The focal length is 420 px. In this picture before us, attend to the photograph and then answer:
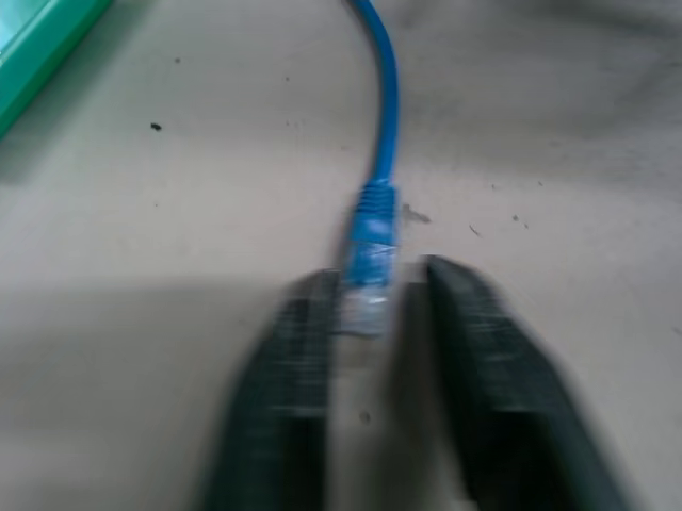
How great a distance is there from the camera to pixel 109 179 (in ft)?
0.39

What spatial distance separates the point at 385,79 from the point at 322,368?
0.324ft

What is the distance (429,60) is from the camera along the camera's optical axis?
135mm

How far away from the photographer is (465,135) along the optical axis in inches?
4.92

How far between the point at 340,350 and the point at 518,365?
0.138 ft

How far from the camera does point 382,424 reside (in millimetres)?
90

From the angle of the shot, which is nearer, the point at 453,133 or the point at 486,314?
the point at 486,314

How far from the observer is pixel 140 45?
14.2 cm

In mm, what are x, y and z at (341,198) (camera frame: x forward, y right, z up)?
(116, 0, 16)

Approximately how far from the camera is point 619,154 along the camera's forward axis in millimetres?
124

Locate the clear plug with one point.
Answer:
[368,308]

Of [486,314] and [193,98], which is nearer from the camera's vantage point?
[486,314]

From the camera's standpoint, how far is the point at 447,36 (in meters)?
0.14

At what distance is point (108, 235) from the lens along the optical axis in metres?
0.11

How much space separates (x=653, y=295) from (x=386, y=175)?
0.248 ft

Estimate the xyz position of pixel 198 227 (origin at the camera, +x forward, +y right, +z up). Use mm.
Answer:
(113, -38, 8)
